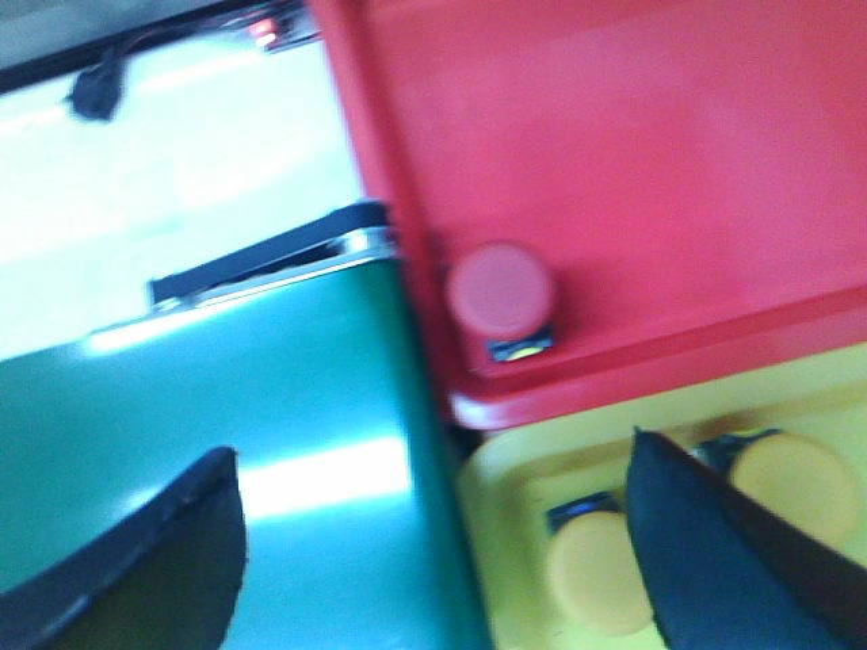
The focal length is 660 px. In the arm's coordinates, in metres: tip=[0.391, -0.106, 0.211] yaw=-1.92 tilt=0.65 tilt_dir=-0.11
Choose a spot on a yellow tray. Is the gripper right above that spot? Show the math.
Yellow tray: at (534, 467)
Where the gripper would land: (510, 489)
Offset right in the picture ≈ 0.010 m
Offset up in the picture ≈ 0.008 m
Picture right, in the arm's axes = (cos(yaw), sin(yaw)) = (cos(-1.92), sin(-1.92)) = (-0.342, -0.940)
Picture up, in the arm's axes = (-sin(yaw), cos(yaw)) = (0.940, -0.342)
Move = offset right × picture right + offset up × picture up = 0.010 × (-0.342, -0.940) + 0.008 × (0.940, -0.342) = (0.004, -0.012) m
Target = tip + move = (0.391, -0.106) + (0.004, -0.012) = (0.395, -0.118) m
Distance to move = √(0.004² + (-0.012)²) = 0.013 m
Lined up (within 0.02 m)? 0.013 < 0.02, so yes
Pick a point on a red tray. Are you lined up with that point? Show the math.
Red tray: at (669, 148)
Where the gripper would land: (510, 489)
Offset right in the picture ≈ 0.081 m
Offset up in the picture ≈ 0.150 m
Picture right, in the arm's axes = (cos(yaw), sin(yaw)) = (cos(-1.92), sin(-1.92)) = (-0.342, -0.940)
Picture up, in the arm's axes = (-sin(yaw), cos(yaw)) = (0.940, -0.342)
Move = offset right × picture right + offset up × picture up = 0.081 × (-0.342, -0.940) + 0.150 × (0.940, -0.342) = (0.113, -0.127) m
Target = tip + move = (0.391, -0.106) + (0.113, -0.127) = (0.504, -0.233) m
Distance to move = √(0.113² + (-0.127)²) = 0.170 m
Lined up (within 0.02 m)? 0.170 ≥ 0.02, so no
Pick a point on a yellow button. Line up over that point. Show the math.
Yellow button: at (594, 576)
Where the gripper would land: (510, 489)
Offset right in the picture ≈ 0.029 m
Offset up in the picture ≈ -0.027 m
Picture right, in the arm's axes = (cos(yaw), sin(yaw)) = (cos(-1.92), sin(-1.92)) = (-0.342, -0.940)
Picture up, in the arm's axes = (-sin(yaw), cos(yaw)) = (0.940, -0.342)
Move = offset right × picture right + offset up × picture up = 0.029 × (-0.342, -0.940) + (-0.027) × (0.940, -0.342) = (-0.035, -0.018) m
Target = tip + move = (0.391, -0.106) + (-0.035, -0.018) = (0.356, -0.124) m
Distance to move = √((-0.035)² + (-0.018)²) = 0.039 m
Already lined up (within 0.02 m)? 0.039 ≥ 0.02, so no
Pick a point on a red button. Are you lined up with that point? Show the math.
Red button: at (501, 285)
Where the gripper would land: (510, 489)
Offset right in the picture ≈ 0.005 m
Offset up in the picture ≈ 0.067 m
Picture right, in the arm's axes = (cos(yaw), sin(yaw)) = (cos(-1.92), sin(-1.92)) = (-0.342, -0.940)
Picture up, in the arm's axes = (-sin(yaw), cos(yaw)) = (0.940, -0.342)
Move = offset right × picture right + offset up × picture up = 0.005 × (-0.342, -0.940) + 0.067 × (0.940, -0.342) = (0.061, -0.028) m
Target = tip + move = (0.391, -0.106) + (0.061, -0.028) = (0.452, -0.134) m
Distance to move = √(0.061² + (-0.028)²) = 0.067 m
Lined up (within 0.02 m)? 0.067 ≥ 0.02, so no
